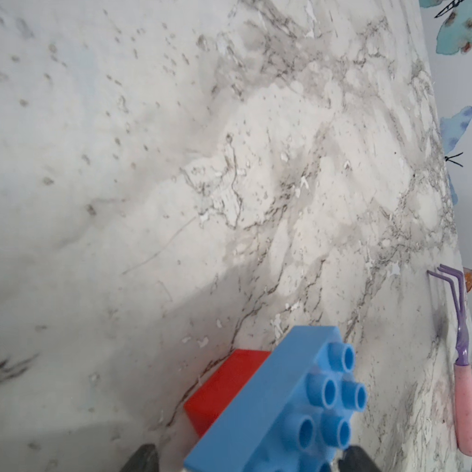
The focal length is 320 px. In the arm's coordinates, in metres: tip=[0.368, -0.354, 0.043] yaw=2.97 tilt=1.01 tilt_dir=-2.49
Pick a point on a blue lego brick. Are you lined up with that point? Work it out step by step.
Blue lego brick: at (257, 464)
Going straight down, the gripper lands at: (247, 458)
Offset right in the picture ≈ -0.013 m, after correcting for the viewing angle (in raw pixels, the point is right of the landing spot)
Offset up in the picture ≈ 0.005 m
Picture right, in the arm's axes = (cos(yaw), sin(yaw)) = (cos(2.97), sin(2.97)) = (-0.985, 0.171)
Picture up, in the arm's axes = (-sin(yaw), cos(yaw)) = (-0.171, -0.985)
Move = offset right · picture right + offset up · picture up = -0.013 · (-0.985, 0.171) + 0.005 · (-0.171, -0.985) = (0.012, -0.007) m
Goal = tip + move = (0.368, -0.354) + (0.012, -0.007) = (0.380, -0.361) m
Length of the move = √(0.012² + (-0.007)²) = 0.014 m
Lined up (within 0.02 m)? 0.014 < 0.02, so yes
